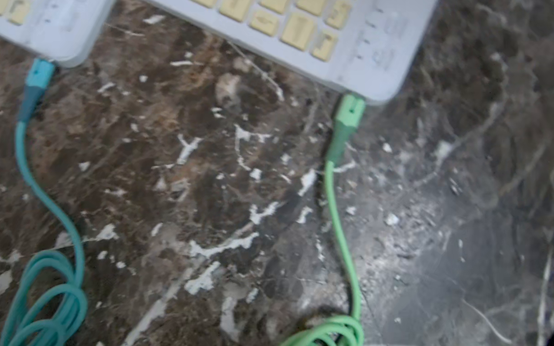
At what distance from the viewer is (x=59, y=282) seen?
5.20 inches

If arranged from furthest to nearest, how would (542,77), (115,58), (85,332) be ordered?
(542,77) > (115,58) > (85,332)

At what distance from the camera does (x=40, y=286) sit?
131mm

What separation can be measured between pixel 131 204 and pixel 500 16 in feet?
0.671

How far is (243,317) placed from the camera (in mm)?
140

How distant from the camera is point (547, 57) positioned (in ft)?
0.590

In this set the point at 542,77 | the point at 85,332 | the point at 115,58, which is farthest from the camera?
the point at 542,77

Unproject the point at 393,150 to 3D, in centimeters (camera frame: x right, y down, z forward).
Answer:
(5.5, -0.9, 16.3)

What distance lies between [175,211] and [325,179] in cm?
7.4

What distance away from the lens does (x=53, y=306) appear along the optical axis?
0.418ft

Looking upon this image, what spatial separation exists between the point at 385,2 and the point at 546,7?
0.081 m

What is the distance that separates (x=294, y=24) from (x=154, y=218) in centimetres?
11.4

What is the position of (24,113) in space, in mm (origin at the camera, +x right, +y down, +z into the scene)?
(-127, -28, 140)

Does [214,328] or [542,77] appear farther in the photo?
[542,77]

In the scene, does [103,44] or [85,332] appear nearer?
[85,332]

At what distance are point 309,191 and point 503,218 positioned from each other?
0.093 metres

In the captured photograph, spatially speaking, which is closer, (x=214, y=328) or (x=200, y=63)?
(x=214, y=328)

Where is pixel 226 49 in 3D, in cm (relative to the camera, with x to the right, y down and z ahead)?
(-2.7, -5.8, 16.3)

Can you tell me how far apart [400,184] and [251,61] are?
0.093m

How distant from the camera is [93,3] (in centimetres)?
15.4

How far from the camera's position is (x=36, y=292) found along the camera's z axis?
13.0cm

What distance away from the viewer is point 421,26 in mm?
170

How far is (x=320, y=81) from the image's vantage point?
16.2 centimetres
